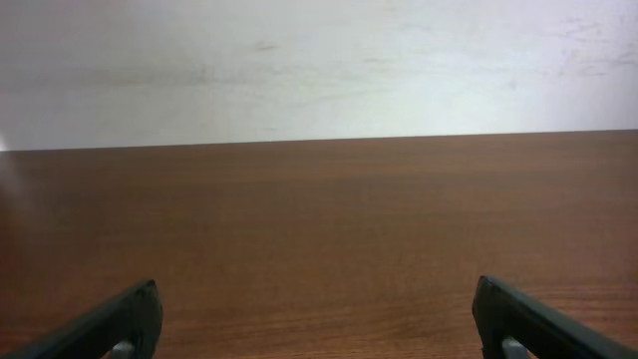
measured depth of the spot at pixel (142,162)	54.4 centimeters
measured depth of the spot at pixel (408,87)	58.4 centimeters
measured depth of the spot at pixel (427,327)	27.5 centimeters
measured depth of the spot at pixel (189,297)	30.2 centimeters
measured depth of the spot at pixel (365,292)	30.8 centimeters
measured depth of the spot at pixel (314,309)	29.1 centimeters
